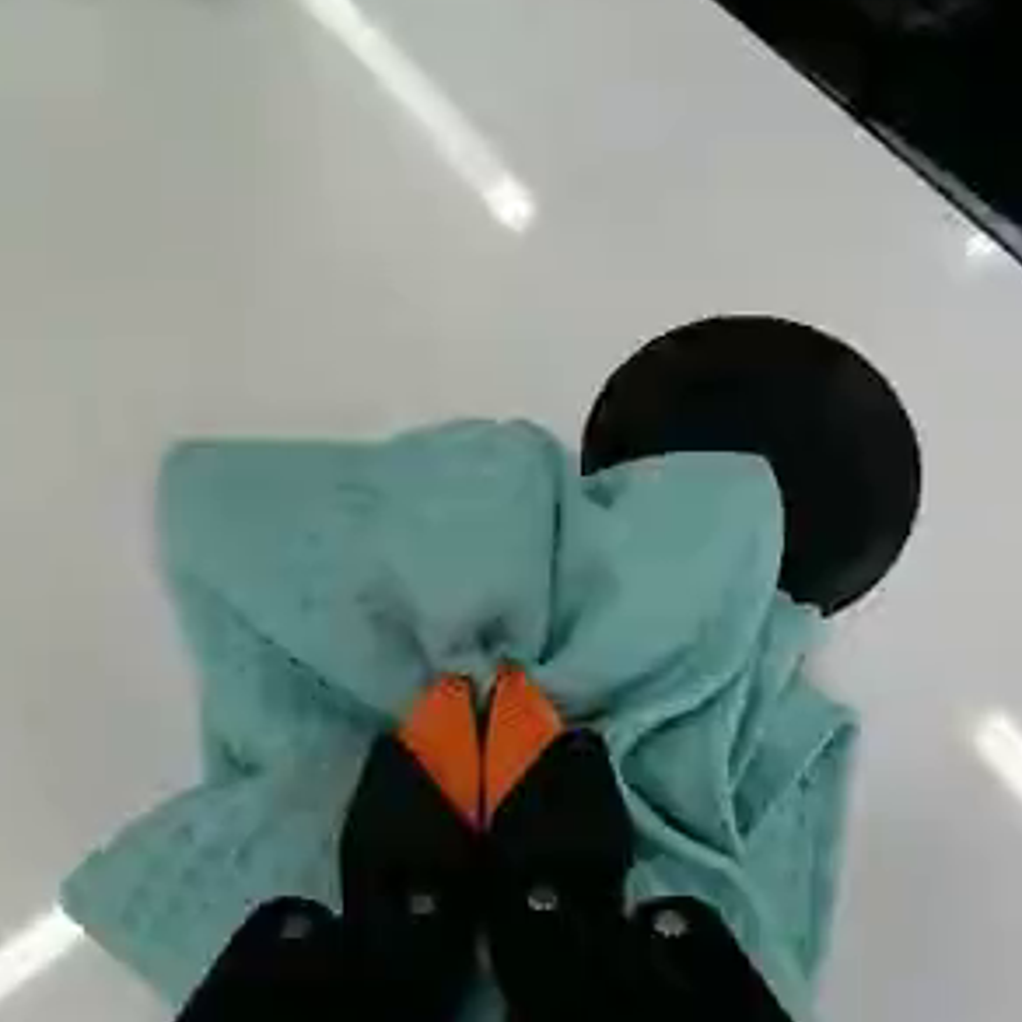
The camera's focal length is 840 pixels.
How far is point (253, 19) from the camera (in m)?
0.284
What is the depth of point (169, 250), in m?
0.267
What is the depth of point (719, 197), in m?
0.245
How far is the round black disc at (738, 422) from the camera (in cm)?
22.2
